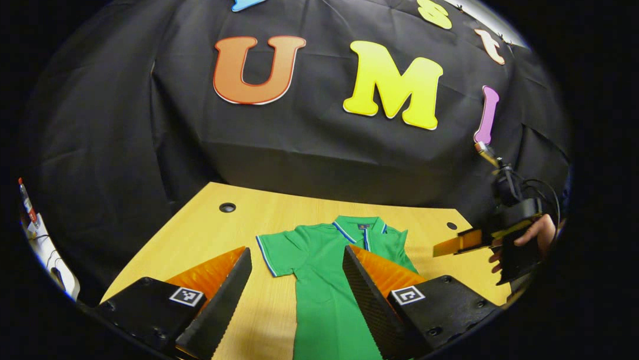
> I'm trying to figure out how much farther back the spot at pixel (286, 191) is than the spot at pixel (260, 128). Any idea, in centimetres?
10 cm
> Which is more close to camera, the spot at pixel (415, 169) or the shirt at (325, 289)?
the shirt at (325, 289)
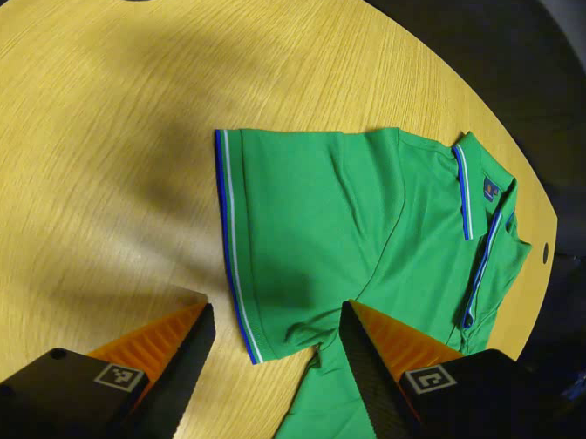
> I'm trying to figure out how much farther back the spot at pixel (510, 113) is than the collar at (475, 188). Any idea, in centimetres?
5 cm
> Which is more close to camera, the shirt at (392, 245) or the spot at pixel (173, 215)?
the spot at pixel (173, 215)
